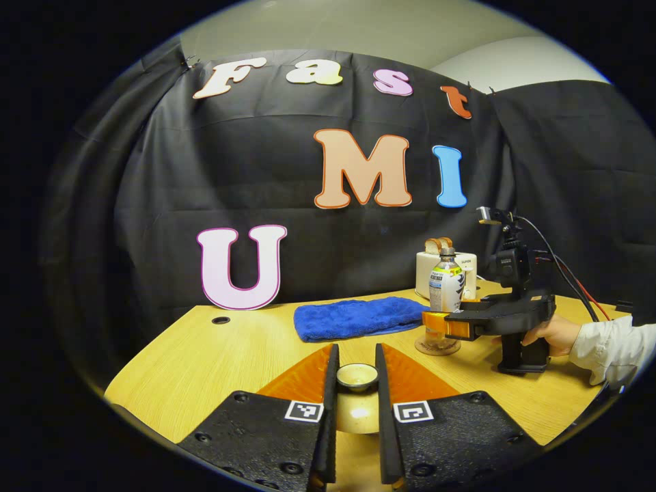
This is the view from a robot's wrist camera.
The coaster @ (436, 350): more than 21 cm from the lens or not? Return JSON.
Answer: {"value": true}
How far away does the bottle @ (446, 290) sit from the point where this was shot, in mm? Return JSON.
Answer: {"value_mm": 311}
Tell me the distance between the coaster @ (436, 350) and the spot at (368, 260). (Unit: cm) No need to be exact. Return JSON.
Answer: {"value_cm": 50}
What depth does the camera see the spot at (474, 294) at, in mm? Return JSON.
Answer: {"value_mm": 545}
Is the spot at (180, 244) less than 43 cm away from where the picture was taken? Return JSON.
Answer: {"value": false}
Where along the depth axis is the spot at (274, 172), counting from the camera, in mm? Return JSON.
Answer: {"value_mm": 701}
